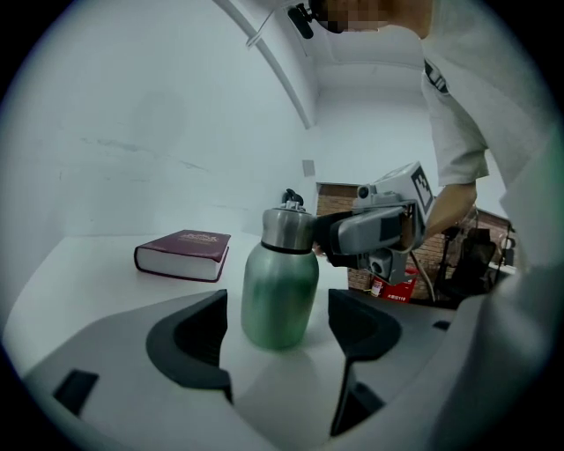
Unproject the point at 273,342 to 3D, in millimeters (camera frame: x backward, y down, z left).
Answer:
(-100, 107, 7)

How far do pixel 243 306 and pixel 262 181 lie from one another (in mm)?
906

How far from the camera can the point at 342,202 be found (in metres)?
1.749

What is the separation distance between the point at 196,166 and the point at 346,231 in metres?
0.619

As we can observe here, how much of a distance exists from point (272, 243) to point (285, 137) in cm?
130.9

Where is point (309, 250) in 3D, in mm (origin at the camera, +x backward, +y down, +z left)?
(-113, 21, -25)

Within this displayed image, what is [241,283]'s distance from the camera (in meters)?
0.229

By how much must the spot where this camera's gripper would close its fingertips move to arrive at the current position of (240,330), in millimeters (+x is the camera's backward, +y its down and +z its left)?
(-11, 62, 53)

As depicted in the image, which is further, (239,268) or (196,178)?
(196,178)

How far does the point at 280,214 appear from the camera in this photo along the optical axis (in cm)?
10.4

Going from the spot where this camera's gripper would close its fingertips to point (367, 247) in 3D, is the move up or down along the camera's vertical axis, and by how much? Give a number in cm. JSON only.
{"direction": "up", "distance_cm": 3.5}

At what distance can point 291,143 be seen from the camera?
123.6 cm

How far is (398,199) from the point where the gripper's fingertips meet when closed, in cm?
15.7

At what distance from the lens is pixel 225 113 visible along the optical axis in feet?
1.735

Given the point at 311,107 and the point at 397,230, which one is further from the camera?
the point at 311,107

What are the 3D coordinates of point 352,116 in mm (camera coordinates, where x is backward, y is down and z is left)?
(-1470, -1588, -1023)

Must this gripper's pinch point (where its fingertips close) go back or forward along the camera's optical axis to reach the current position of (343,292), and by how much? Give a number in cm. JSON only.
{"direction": "back", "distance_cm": 3.6}

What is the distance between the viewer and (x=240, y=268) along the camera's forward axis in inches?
11.56

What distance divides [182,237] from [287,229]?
1.003 ft

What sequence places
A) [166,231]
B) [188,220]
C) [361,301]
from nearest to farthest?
[361,301] < [166,231] < [188,220]

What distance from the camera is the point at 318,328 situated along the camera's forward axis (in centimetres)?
14.3

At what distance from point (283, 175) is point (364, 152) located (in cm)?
119.3

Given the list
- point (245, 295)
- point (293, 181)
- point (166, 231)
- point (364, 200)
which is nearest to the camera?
point (245, 295)

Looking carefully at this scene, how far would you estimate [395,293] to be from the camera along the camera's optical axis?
1.180 metres

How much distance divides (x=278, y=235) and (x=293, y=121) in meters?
1.593

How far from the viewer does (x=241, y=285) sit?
22.1 centimetres
